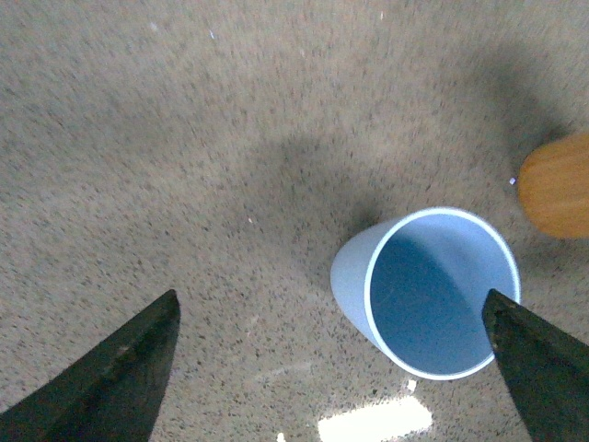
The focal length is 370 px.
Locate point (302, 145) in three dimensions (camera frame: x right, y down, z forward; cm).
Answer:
(0.6, -5.8, 26.6)

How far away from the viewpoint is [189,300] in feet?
0.788

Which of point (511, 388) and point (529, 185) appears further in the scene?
point (529, 185)

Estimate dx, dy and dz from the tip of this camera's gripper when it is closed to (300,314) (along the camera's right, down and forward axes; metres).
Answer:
(-0.005, 0.039, 0.149)

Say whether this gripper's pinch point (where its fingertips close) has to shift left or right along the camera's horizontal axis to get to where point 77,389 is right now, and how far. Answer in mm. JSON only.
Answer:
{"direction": "left", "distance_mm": 47}

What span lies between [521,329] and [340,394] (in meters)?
0.189

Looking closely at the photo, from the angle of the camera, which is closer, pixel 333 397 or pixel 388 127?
pixel 333 397

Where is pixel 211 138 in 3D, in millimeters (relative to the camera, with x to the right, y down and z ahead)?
(-58, -61, 256)

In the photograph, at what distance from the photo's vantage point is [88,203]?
0.238 meters

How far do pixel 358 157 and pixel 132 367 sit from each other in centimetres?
22.7

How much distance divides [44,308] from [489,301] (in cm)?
24.5

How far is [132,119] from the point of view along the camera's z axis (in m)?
0.249

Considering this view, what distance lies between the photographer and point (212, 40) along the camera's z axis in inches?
10.47

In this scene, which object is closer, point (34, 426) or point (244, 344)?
point (34, 426)

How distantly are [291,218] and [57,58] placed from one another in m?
0.192

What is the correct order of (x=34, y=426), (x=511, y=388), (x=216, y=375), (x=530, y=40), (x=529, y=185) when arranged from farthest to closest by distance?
(x=530, y=40), (x=529, y=185), (x=216, y=375), (x=511, y=388), (x=34, y=426)

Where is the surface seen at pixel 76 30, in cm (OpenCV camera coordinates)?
(-15.0, -13.5, 25.1)

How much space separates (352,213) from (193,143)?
0.122 metres

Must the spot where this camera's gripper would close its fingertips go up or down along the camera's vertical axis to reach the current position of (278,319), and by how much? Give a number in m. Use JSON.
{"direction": "down", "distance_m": 0.042}

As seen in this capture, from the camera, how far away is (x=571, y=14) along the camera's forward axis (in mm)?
317

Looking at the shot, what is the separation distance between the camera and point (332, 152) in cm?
26.9

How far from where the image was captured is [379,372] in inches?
10.01

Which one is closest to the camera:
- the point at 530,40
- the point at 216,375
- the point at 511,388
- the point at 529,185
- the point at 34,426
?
the point at 34,426

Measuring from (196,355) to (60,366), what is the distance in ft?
0.268

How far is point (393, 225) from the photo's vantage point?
15.0 centimetres

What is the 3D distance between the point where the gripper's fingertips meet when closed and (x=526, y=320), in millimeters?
48

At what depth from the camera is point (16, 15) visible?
245 mm
